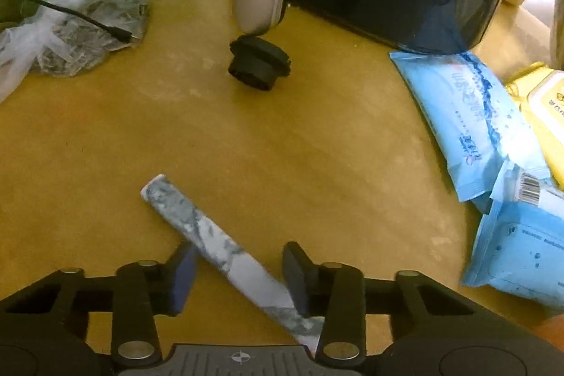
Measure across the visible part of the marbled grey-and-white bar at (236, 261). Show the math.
True size ≈ 1.5 cm
Opposite edges: (224, 275), (245, 251)
Apparent size = sqrt((245 - 224)^2 + (275 - 251)^2) = 32 px
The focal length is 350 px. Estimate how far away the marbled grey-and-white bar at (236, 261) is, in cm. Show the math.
Distance = focal length * true size / apparent size = 350 * 1.5 / 32 = 16.4 cm
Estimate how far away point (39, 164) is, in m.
0.195
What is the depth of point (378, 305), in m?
0.088
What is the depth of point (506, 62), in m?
0.242
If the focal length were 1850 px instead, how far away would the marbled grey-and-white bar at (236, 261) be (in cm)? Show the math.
Distance = focal length * true size / apparent size = 1850 * 1.5 / 32 = 86.7 cm
